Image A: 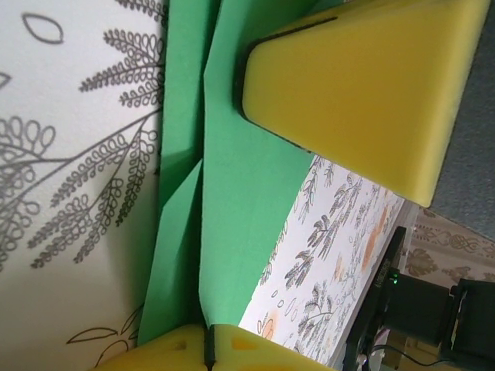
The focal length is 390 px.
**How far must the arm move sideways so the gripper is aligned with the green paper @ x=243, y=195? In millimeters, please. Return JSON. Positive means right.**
{"right_mm": 8}

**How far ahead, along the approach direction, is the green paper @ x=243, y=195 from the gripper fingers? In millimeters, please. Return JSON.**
{"answer_mm": 18}

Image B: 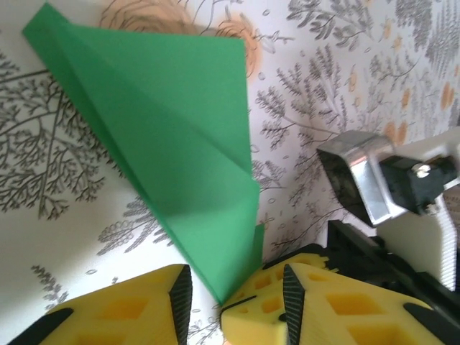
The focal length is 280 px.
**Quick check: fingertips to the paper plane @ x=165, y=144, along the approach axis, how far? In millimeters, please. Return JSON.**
{"answer_mm": 32}

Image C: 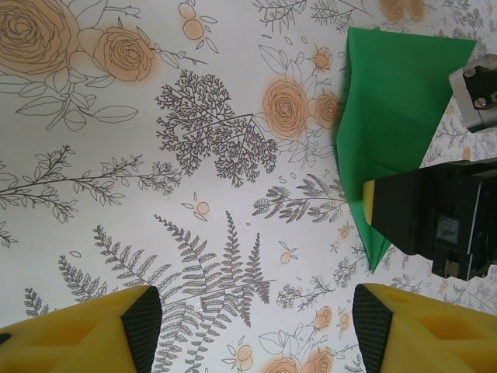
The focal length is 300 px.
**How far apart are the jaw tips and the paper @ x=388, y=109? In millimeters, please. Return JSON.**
{"answer_mm": 212}

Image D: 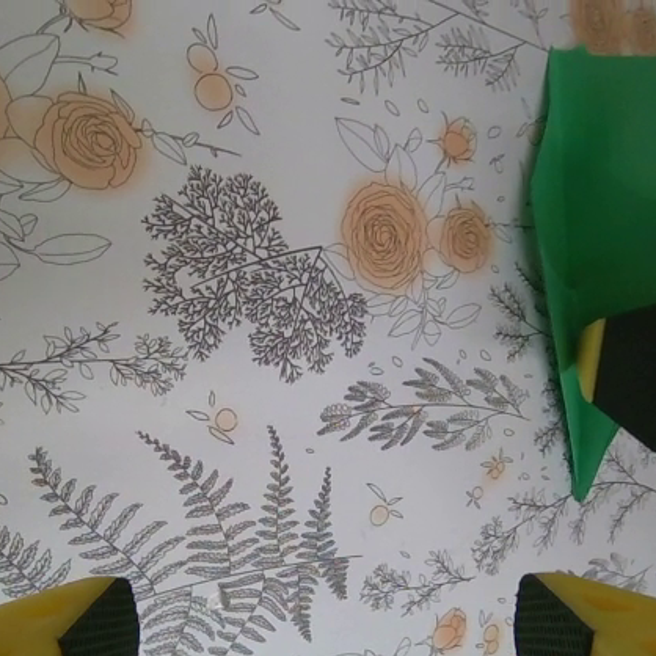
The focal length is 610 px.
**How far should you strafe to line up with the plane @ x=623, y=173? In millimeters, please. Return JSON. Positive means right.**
{"right_mm": 133}

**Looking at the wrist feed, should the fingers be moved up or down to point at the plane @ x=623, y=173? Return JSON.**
{"answer": "up"}

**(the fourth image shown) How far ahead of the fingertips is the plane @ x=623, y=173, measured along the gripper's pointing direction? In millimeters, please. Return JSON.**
{"answer_mm": 210}

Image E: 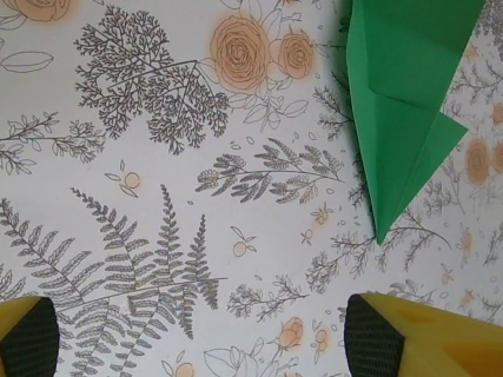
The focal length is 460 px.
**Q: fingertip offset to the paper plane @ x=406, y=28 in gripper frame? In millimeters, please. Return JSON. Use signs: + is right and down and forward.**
{"right_mm": 131, "down_mm": -14, "forward_mm": 219}

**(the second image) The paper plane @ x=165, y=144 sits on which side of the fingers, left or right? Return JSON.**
{"answer": "left"}

